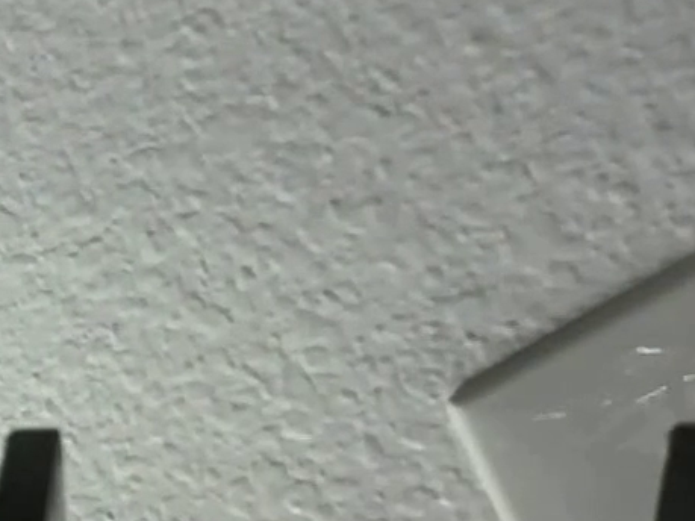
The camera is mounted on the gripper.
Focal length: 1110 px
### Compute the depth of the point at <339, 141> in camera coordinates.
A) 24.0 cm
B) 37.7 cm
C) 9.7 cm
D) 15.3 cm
A

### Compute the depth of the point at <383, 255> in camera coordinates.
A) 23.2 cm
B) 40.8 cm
A

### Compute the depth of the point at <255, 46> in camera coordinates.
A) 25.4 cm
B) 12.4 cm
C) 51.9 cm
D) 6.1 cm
A

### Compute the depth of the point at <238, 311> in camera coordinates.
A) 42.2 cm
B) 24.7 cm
B

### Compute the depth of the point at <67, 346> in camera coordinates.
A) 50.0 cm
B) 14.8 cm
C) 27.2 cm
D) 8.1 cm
C

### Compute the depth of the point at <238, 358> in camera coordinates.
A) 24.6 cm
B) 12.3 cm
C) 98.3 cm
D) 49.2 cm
A

